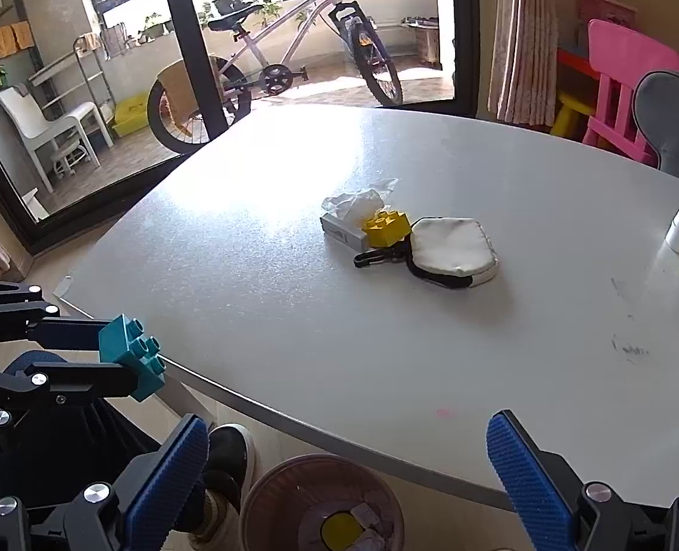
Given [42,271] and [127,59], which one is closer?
[42,271]

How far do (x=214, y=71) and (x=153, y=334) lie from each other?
1.332 m

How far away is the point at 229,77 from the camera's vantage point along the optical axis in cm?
144.3

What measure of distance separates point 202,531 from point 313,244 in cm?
48.8

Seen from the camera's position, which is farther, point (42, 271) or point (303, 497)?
point (42, 271)

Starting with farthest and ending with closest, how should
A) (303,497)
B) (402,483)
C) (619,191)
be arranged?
(402,483), (303,497), (619,191)

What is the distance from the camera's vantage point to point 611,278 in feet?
0.919

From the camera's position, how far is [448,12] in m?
1.829

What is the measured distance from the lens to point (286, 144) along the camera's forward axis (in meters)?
0.548

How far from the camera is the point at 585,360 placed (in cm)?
22.9

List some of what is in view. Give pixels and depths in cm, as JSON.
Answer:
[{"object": "trash bin", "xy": [257, 534], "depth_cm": 39.7}]

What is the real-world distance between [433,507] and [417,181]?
0.537 metres

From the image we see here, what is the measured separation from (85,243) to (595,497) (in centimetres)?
178.8

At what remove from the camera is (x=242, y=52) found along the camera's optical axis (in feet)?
4.581

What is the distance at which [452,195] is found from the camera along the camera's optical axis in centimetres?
39.2

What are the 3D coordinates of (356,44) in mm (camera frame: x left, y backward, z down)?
(-72, -1439, -1067)

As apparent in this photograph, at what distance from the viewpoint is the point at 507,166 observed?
1.406 ft

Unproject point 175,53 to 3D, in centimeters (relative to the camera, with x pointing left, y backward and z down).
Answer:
(126.2, -227.3, -176.9)
